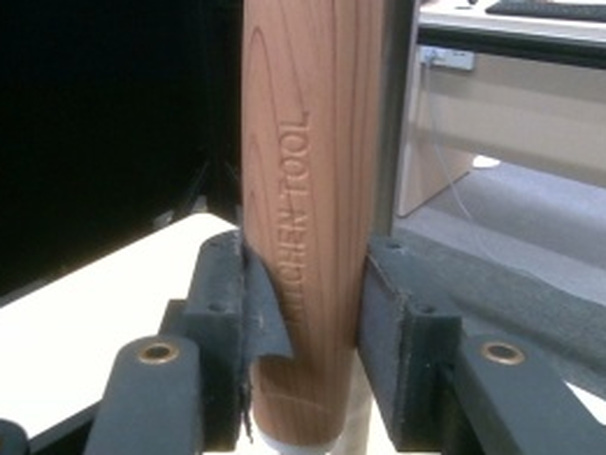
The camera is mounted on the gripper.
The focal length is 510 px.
Which one is less deep in the scene, the handle at (307, 191) or the keyboard at (588, 5)?
the handle
Estimate the distance from the camera to point (451, 247).
187.7 cm
Which is more close to camera, point (119, 107) or point (400, 374)?
point (400, 374)
From the camera, how far is point (314, 305)?
9.1 cm
